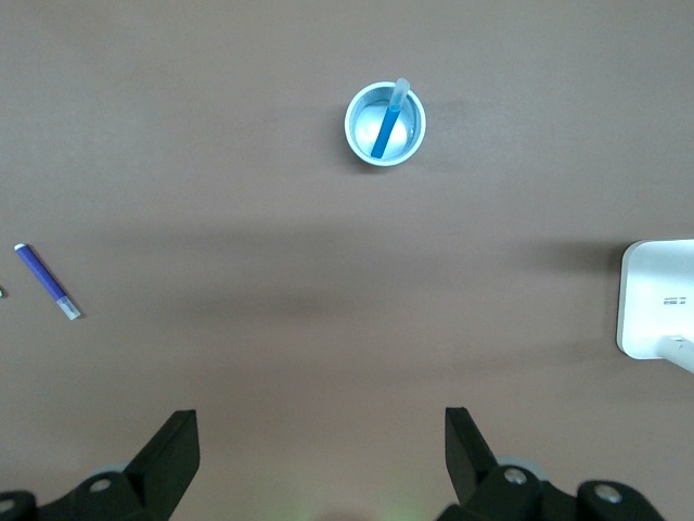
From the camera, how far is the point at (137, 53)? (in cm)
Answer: 55.3cm
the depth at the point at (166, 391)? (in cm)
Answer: 65.7cm
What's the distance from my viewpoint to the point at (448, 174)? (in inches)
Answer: 22.3in
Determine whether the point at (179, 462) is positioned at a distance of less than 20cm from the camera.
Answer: yep
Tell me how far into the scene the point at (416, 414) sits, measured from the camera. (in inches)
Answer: 25.3in
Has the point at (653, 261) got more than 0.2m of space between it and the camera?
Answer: yep
